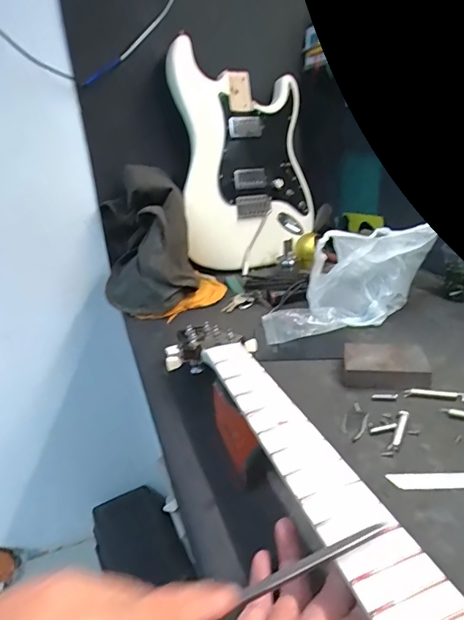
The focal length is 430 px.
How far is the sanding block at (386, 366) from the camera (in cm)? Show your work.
Endpoints: (343, 365), (430, 368)
Real span ≈ 11.3 cm
Span in pixels = √((430 − 343)² + (368 − 365)²) = 87 px
Depth = focal length × real span ÷ span in pixels = 430 × 11.3 ÷ 87 = 55.9 cm
